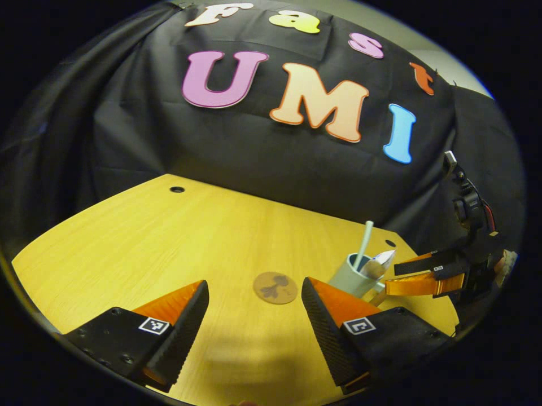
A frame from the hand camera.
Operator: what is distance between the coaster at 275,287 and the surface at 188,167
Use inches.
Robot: 23.5 in
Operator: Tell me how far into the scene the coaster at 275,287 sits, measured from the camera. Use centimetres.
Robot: 28.2 cm
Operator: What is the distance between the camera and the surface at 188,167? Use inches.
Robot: 25.6 in
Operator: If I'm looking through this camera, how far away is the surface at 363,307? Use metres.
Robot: 0.090 m
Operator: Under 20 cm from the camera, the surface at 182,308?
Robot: yes
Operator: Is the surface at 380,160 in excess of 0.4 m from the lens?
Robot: yes
